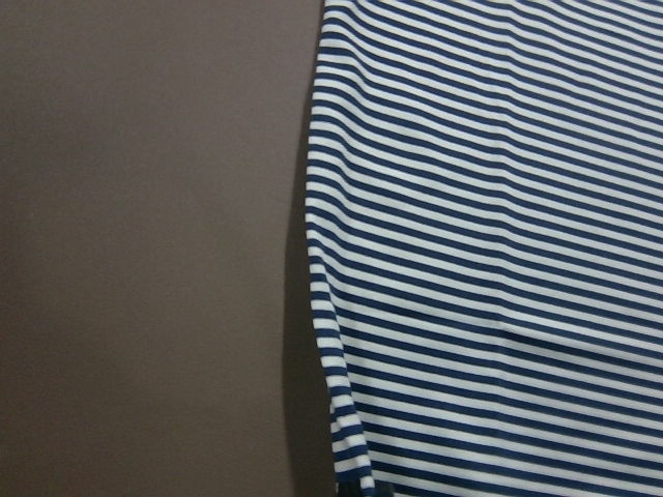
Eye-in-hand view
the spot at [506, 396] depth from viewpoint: 19.0 cm
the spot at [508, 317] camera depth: 19.6 cm
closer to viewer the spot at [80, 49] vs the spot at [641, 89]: the spot at [80, 49]
